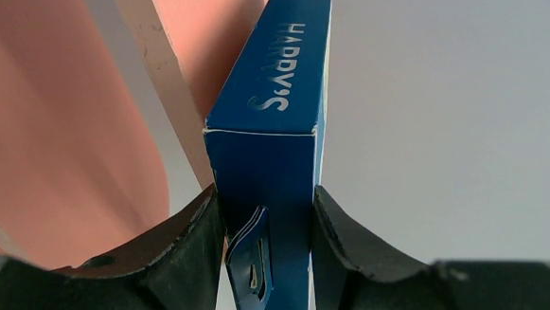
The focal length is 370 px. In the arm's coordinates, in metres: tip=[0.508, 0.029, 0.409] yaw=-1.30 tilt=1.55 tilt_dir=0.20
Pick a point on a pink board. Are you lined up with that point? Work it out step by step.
Pink board: at (68, 105)
Spot straight below the gripper: left of the image
Error right in the image ≈ 0.050 m
Error up in the image ≈ 0.126 m
Image right, in the arm's axes = (cos(yaw), sin(yaw)) = (cos(-1.30), sin(-1.30)) = (0.267, -0.964)
Image up, in the arm's axes = (-sin(yaw), cos(yaw)) = (0.964, 0.267)
Move = error right * image right + error up * image up = 0.050 * (0.267, -0.964) + 0.126 * (0.964, 0.267) = (0.135, -0.015) m
New position = tip + move = (0.508, 0.029) + (0.135, -0.015) = (0.643, 0.014) m
Distance to move = sqrt(0.135^2 + (-0.015)^2) = 0.136 m
Lined up (within 0.02 m)? 0.136 >= 0.02, so no
